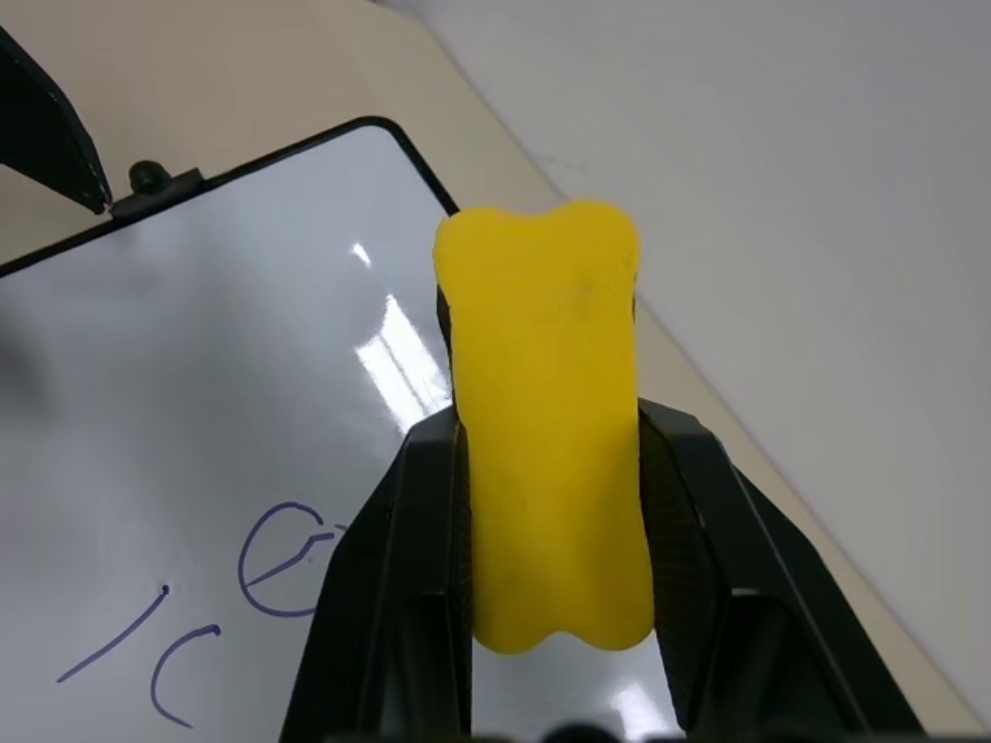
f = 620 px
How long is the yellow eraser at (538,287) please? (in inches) 2.4 in
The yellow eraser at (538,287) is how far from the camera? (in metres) 0.094 m
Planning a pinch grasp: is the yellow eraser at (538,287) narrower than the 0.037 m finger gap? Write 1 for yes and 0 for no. 1
